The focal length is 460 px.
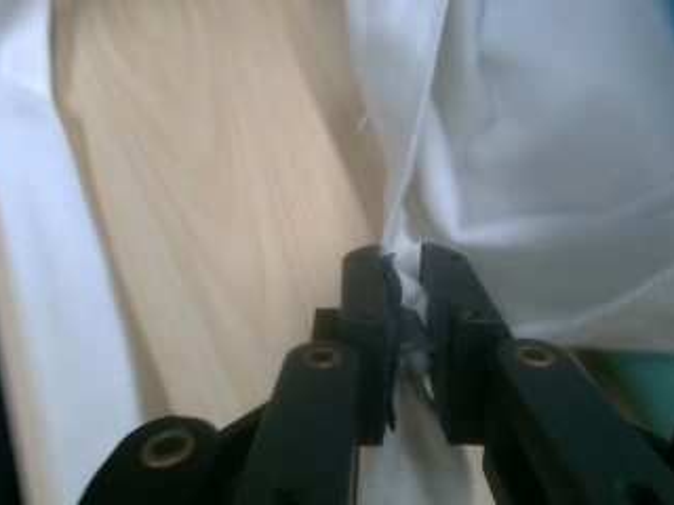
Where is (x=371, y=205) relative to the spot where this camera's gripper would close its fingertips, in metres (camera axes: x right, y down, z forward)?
(-0.004, -0.020, 0.019)

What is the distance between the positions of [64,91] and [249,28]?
6.4 centimetres

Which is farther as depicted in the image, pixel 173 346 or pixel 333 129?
pixel 333 129

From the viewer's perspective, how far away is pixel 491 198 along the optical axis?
13.5cm

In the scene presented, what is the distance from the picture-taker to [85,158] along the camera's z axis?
135 mm

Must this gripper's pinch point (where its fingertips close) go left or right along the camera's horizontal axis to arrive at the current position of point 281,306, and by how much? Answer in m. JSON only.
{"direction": "left", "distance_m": 0.030}

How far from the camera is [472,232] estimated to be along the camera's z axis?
125 millimetres

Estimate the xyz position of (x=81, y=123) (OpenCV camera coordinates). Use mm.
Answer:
(-77, -39, 141)

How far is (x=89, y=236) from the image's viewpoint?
12.2 centimetres

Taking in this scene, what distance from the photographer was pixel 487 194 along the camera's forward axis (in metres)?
0.14

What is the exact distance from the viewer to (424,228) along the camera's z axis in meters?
0.13

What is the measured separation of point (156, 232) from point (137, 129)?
37 mm

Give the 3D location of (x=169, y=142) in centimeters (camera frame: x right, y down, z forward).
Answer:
(-5.3, -3.5, 14.8)

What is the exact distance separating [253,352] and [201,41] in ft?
0.36

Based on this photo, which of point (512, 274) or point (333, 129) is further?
point (333, 129)

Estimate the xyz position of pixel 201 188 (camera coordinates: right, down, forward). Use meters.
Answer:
(-0.042, -0.020, 0.143)

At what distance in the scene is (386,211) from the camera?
126 millimetres

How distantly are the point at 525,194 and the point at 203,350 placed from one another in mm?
102

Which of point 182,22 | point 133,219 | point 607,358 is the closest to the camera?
point 607,358

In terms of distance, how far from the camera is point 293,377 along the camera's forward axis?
6.5 centimetres

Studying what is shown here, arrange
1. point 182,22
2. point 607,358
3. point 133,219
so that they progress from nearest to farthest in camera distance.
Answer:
1. point 607,358
2. point 133,219
3. point 182,22

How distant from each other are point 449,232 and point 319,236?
1.50 inches

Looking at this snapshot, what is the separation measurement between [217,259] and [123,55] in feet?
0.27

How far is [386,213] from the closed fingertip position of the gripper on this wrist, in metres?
0.02

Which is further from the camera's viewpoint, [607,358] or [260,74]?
[260,74]

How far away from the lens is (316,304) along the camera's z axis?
127mm

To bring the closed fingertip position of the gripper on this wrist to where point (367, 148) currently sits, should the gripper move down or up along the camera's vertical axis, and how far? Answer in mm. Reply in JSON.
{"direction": "up", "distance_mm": 39}
